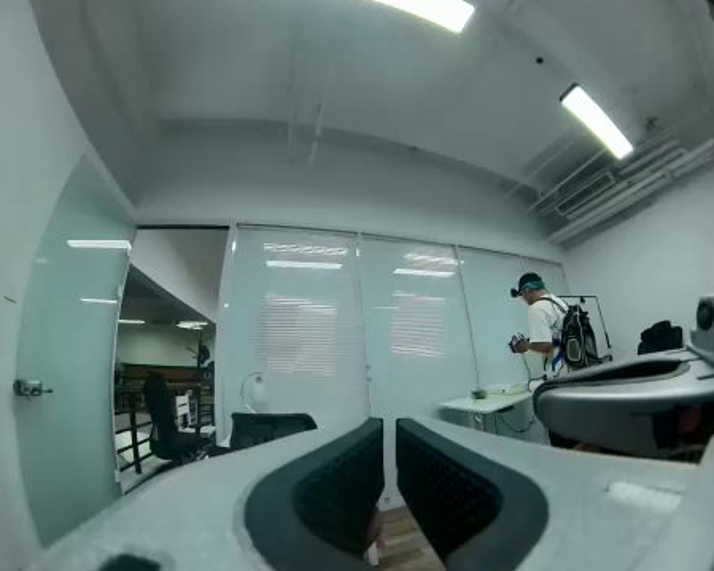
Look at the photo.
Is the spot at pixel (460, 436) more remote from the camera than the spot at pixel (255, 485)? Yes.
From the camera, how far is the spot at pixel (527, 318)? Approximately 2487 millimetres.
Looking at this photo, what's the depth of the spot at pixel (247, 481)? Its depth is about 53 millimetres.
Find the depth of the spot at pixel (527, 330). 2424 millimetres, roughly.
